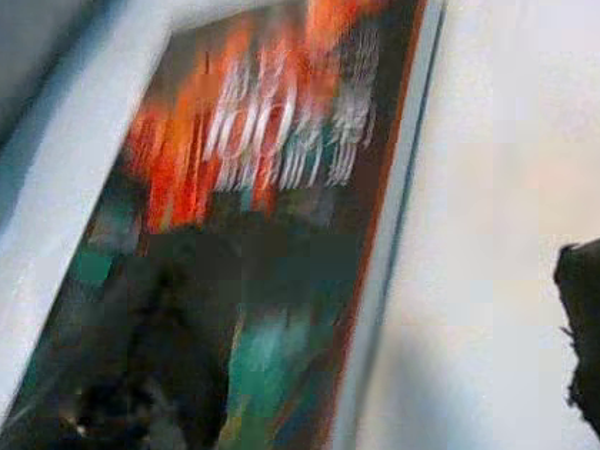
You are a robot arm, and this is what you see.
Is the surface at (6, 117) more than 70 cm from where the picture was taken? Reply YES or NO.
NO
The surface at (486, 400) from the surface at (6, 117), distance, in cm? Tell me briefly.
Looks like 31.0 cm.
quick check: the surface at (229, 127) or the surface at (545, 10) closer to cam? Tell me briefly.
Looks like the surface at (545, 10).
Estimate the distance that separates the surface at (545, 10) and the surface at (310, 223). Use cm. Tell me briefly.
Roughly 11.6 cm in a straight line.
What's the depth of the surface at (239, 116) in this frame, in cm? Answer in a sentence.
Its depth is about 25.3 cm.
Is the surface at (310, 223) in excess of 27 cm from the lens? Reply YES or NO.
NO
